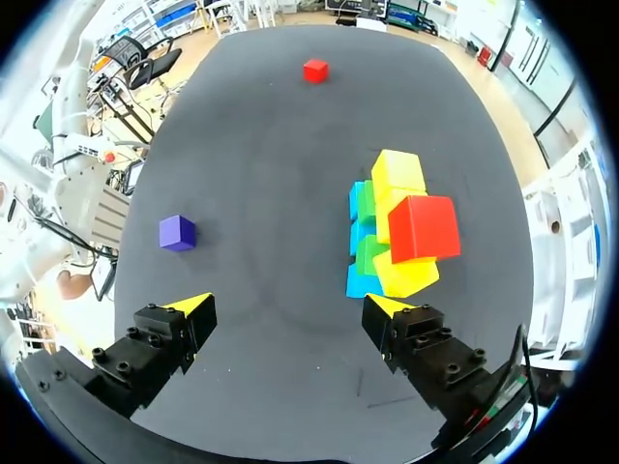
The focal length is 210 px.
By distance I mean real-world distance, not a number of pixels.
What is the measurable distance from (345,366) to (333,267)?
0.345ft

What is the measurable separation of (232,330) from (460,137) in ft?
1.357

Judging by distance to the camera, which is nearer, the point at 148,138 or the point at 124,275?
the point at 124,275

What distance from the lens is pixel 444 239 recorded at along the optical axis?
0.078 meters

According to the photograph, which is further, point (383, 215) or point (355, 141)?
point (355, 141)

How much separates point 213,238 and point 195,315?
141 millimetres

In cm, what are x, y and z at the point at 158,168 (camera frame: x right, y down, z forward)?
(-20.9, -8.6, 24.9)

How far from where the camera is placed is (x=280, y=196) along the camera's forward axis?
0.717 feet

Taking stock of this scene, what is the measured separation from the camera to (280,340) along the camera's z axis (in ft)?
0.581

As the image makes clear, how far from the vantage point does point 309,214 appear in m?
0.210

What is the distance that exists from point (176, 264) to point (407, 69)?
20.54 inches

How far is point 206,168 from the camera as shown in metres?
0.238

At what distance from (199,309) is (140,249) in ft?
0.682

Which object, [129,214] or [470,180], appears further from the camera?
[129,214]

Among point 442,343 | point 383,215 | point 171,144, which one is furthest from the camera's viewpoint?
point 171,144

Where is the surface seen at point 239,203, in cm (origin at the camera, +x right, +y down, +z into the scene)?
(-6.4, -2.4, 22.0)

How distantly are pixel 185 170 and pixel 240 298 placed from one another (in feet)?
0.598

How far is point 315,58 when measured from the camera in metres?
0.297

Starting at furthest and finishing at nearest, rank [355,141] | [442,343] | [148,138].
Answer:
[148,138] > [355,141] > [442,343]

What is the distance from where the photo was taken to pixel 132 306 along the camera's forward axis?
194 millimetres

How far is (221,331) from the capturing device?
18.3cm

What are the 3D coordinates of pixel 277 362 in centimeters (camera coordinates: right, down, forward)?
(-2.0, 13.7, 17.0)

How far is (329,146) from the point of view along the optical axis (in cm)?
23.2
